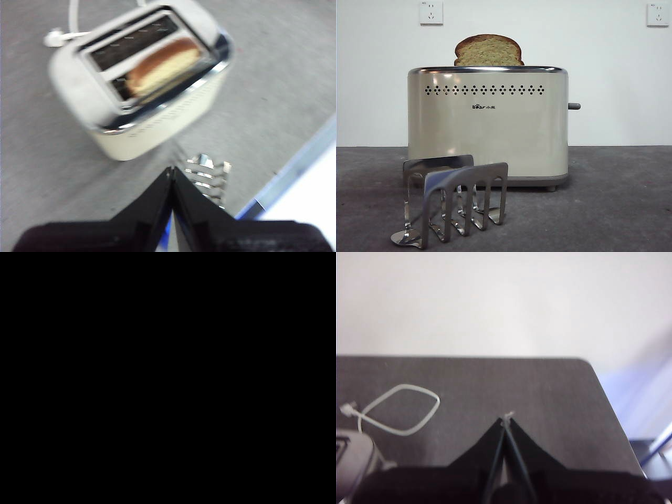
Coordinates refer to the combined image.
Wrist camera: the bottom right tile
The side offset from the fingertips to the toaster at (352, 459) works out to 26.1 cm to the left.
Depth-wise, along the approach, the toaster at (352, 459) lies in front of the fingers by 20.7 cm.
